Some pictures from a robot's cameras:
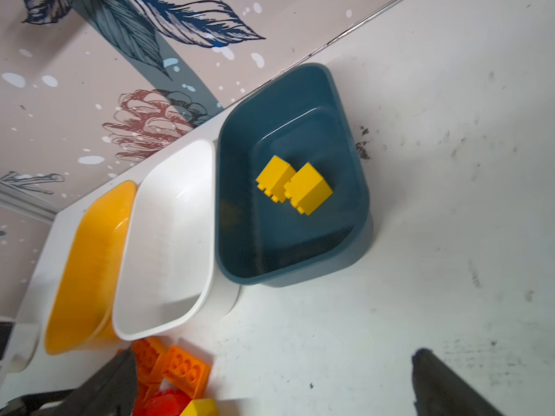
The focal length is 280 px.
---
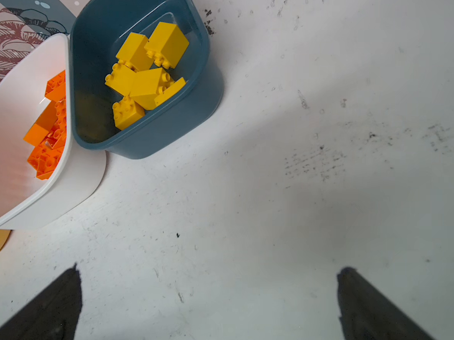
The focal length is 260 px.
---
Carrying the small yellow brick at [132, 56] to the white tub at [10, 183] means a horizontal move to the left in the frame.
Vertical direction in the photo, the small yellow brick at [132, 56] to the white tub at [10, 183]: down.
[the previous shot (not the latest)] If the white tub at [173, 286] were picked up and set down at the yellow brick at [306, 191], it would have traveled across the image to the right.
